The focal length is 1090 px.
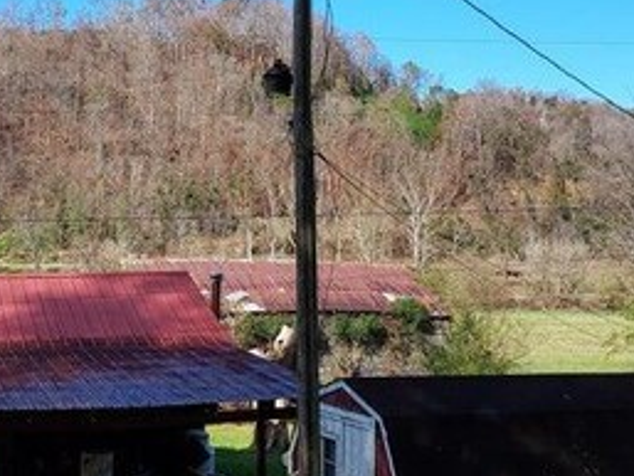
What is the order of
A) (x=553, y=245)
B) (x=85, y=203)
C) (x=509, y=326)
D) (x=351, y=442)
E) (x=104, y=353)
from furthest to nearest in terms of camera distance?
(x=85, y=203), (x=553, y=245), (x=509, y=326), (x=104, y=353), (x=351, y=442)

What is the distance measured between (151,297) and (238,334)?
15530 millimetres

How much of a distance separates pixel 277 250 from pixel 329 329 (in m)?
29.0

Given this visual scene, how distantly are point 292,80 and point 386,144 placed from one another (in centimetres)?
6347

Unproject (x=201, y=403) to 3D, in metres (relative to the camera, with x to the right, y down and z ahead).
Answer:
(-1.43, 2.02, 13.50)

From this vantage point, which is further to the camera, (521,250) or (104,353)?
(521,250)

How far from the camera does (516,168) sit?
260 feet

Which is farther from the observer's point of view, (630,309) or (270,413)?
(630,309)

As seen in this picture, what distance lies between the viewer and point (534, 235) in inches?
2373

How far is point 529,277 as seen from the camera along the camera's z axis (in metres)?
50.8

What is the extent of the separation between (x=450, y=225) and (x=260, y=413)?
1975 inches

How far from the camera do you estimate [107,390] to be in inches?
547

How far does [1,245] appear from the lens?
65.9m

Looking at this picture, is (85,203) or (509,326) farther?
(85,203)

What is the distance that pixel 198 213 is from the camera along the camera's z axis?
68.2 meters

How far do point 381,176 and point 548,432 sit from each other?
186 ft

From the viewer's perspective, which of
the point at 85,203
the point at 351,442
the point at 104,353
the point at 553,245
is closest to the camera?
the point at 351,442

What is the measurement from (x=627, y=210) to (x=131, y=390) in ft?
97.3

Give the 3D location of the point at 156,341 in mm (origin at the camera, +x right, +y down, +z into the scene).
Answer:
(-2541, 1634, 17237)

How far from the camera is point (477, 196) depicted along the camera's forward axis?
7261 cm

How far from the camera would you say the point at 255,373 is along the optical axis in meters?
15.3

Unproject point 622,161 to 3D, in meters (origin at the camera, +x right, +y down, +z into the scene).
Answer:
(16.52, -4.24, 61.41)

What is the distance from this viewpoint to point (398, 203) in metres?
63.8
